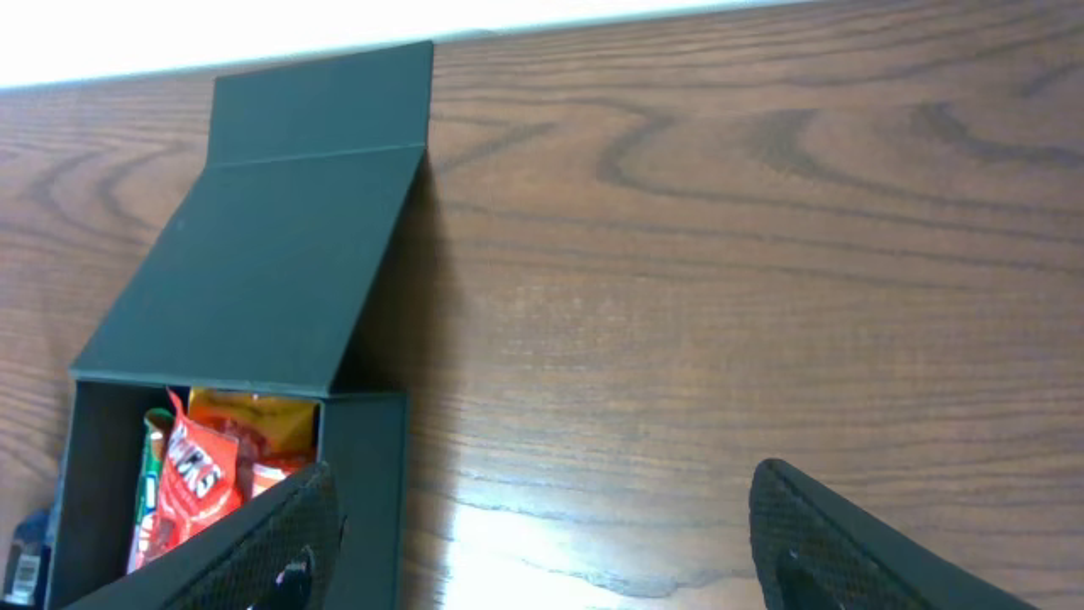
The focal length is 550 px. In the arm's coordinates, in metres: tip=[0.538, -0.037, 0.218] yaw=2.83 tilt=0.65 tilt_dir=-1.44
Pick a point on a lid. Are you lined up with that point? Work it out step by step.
Lid: pixel (234, 312)
Where the gripper would land if it went straight down: (663, 422)
Offset right in the image ≈ -0.247 m
Offset up in the image ≈ 0.063 m
Image right, in the arm's axes = (cos(yaw), sin(yaw)) = (cos(2.83), sin(2.83)) = (-0.952, 0.307)
Image up, in the arm's axes = (-sin(yaw), cos(yaw)) = (-0.307, -0.952)
Move = offset right × image right + offset up × image up = -0.247 × (-0.952, 0.307) + 0.063 × (-0.307, -0.952) = (0.216, -0.136) m
Target = tip + move = (0.538, -0.037) + (0.216, -0.136) = (0.754, -0.173) m
Length of the move = √(0.216² + (-0.136)²) = 0.255 m
Lined up (within 0.02 m)? 0.255 ≥ 0.02, so no
